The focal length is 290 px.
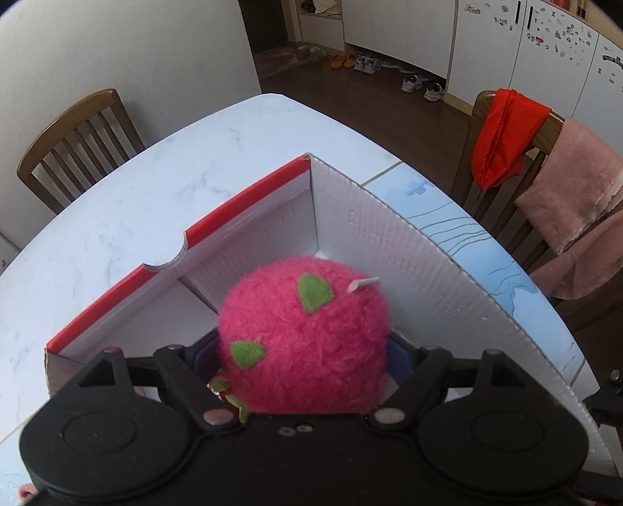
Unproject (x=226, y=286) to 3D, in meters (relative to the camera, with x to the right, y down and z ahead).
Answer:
(-0.052, 0.013, 0.187)

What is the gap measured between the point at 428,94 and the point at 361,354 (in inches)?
74.92

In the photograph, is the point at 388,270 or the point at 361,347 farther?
the point at 388,270

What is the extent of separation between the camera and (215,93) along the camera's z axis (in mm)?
931

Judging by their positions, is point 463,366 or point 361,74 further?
point 361,74

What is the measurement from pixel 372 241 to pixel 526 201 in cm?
41.5

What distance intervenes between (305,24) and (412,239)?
275.9 cm

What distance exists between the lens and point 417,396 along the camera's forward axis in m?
0.07

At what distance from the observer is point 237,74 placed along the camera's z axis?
3.031ft

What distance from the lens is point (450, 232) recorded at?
238mm

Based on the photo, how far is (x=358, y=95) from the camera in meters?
1.62

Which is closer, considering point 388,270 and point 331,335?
point 331,335

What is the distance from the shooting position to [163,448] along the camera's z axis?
0.04 m

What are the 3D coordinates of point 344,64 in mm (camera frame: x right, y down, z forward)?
(286, -1528, 1810)

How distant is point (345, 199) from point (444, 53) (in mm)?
1794

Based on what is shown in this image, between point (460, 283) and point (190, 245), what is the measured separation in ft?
0.45

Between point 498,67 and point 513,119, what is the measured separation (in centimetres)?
126.8

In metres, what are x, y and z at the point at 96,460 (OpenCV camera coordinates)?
(-0.042, 0.039, 0.036)

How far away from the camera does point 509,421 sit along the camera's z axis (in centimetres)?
4.9

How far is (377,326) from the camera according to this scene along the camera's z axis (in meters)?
0.12

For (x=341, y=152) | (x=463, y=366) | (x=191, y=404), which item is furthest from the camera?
(x=341, y=152)

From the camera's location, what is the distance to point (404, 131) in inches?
54.85

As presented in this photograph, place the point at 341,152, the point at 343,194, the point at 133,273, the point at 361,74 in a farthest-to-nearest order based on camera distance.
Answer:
the point at 361,74 → the point at 341,152 → the point at 343,194 → the point at 133,273
